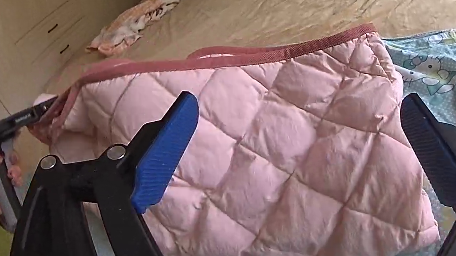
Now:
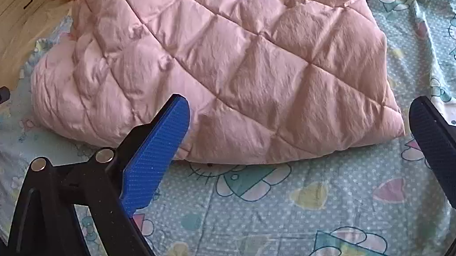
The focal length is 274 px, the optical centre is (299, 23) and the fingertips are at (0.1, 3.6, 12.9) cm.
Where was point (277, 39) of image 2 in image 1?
[309, 182]
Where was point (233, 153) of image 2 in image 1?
out of view
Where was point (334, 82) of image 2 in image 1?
[370, 221]
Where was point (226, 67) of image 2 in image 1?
[262, 212]
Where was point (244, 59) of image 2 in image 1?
[278, 202]
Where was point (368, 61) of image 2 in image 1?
[403, 200]
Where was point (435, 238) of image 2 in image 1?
out of view
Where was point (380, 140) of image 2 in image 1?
[414, 251]
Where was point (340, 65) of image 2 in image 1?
[375, 206]
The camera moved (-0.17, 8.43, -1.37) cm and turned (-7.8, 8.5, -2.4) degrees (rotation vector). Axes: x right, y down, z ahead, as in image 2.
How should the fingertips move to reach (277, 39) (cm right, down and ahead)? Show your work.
Same point in image 1: (309, 182)
Lens distortion: too large to triangulate
Estimated depth ≈ 26.9 cm
Right of the camera = (x - centre x) · depth / focal length = (277 - 299) · 26.9 / 274 = -2.2 cm
Down from the camera = (y - centre y) · depth / focal length = (39 - 23) · 26.9 / 274 = 1.6 cm
From the fingertips = (right, down, depth) - fingertips = (-2.2, 1.6, 26.9) - (0.1, 3.6, 12.9) = (-2.3, -2.0, 14.0) cm
If I closed now, would that point be between the fingertips? no
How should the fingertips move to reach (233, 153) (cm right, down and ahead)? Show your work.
Same point in image 1: out of view, so can't triangulate
Estimated depth ≈ 23.2 cm
Right of the camera ≈ -6.2 cm
Down from the camera ≈ 12.3 cm
From the fingertips = (right, down, depth) - fingertips = (-6.2, 12.3, 23.2) - (0.1, 3.6, 12.9) = (-6.3, 8.7, 10.3) cm
If I closed now, would that point be between the fingertips? no
